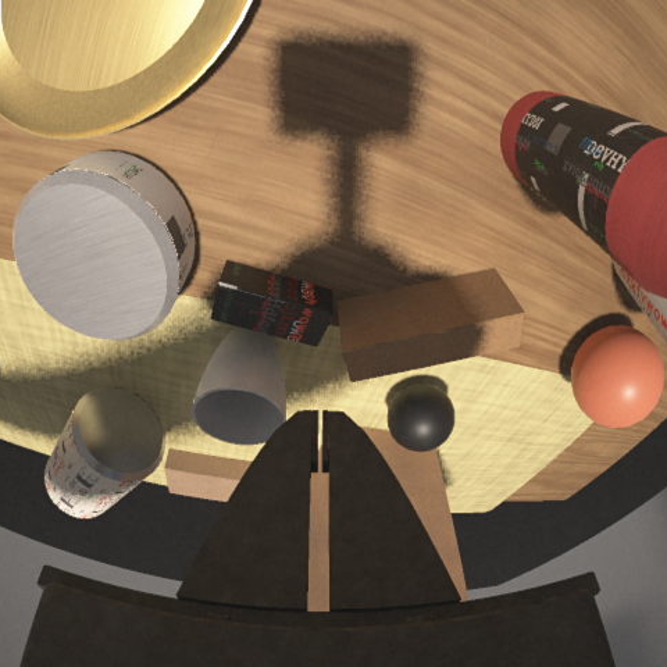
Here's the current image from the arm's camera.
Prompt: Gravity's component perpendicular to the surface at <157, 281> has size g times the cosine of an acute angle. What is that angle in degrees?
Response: 0 deg.

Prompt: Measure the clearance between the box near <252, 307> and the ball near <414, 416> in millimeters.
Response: 66 millimeters.

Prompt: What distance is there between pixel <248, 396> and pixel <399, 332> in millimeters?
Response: 95 millimeters.

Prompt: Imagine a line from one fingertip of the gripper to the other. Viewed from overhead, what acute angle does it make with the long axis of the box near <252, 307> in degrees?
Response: 20 deg.

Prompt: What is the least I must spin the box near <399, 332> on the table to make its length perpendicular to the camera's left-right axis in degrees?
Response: 80 deg.

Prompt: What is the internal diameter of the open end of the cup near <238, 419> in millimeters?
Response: 43 millimeters.

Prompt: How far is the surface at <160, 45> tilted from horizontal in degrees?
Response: 1 deg.

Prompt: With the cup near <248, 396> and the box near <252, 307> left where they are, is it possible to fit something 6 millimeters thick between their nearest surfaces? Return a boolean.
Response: True

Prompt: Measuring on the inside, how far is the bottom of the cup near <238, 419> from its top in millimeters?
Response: 48 millimeters.

